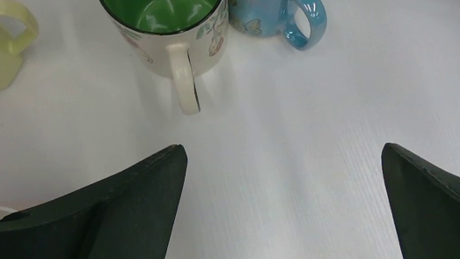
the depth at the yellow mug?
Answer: 30.8 centimeters
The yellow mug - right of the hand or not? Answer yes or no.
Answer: No
